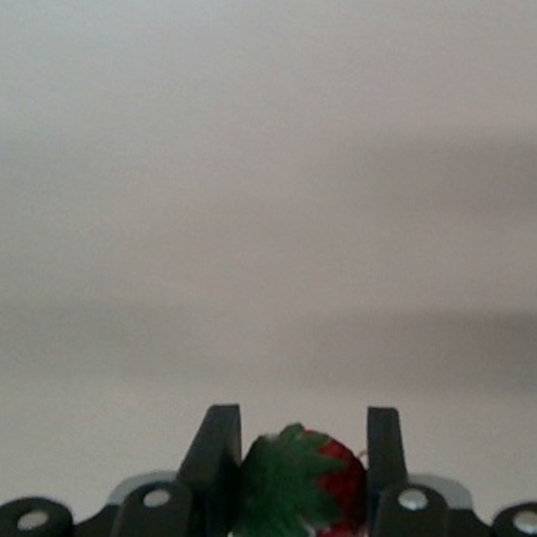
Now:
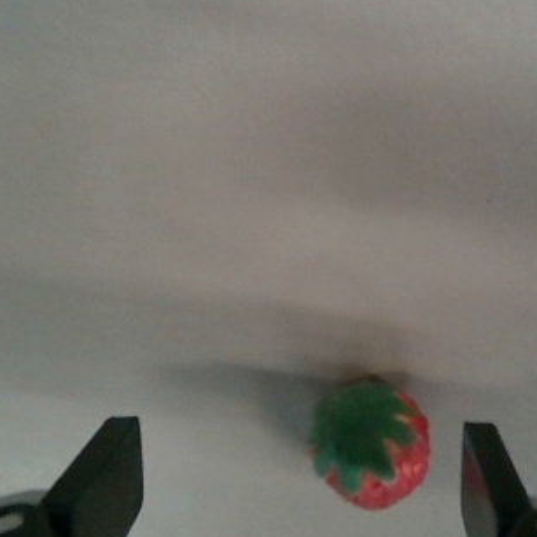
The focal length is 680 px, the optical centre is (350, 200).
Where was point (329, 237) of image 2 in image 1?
out of view
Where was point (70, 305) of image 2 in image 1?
out of view
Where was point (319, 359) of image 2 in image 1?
out of view
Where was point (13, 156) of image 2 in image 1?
out of view
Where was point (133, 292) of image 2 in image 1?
out of view
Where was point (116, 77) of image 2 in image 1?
out of view
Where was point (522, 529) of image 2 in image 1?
on the gripper
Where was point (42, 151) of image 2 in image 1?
out of view
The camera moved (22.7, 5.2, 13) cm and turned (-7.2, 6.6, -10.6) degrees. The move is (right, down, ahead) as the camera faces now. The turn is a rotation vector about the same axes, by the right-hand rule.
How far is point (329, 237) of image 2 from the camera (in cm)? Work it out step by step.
In image 1: out of view, so can't triangulate
Estimated depth ≈ 17.4 cm
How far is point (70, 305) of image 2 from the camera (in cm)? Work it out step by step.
In image 1: out of view, so can't triangulate
Estimated depth ≈ 18.4 cm
